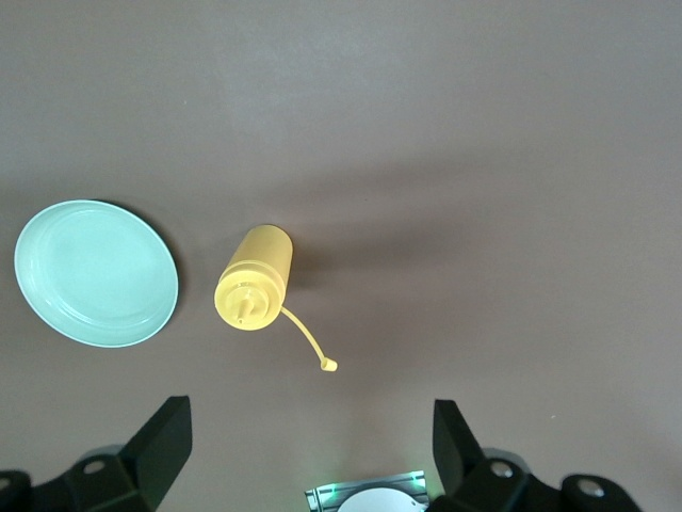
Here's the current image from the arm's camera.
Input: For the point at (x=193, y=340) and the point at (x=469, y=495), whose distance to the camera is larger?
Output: the point at (x=193, y=340)
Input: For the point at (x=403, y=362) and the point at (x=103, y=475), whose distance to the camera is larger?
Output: the point at (x=403, y=362)
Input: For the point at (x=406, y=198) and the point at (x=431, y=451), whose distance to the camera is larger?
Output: the point at (x=431, y=451)
